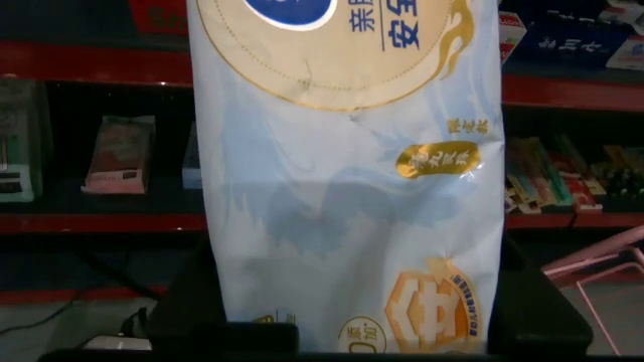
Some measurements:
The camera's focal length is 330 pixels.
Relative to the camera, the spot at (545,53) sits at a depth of 449 millimeters.
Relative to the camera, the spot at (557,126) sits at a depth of 983 millimeters.
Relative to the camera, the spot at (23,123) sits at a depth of 670 millimeters.
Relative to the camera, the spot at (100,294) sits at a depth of 1029 millimeters.
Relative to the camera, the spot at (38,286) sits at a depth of 1002 millimeters.
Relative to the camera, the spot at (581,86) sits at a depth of 453 millimeters.
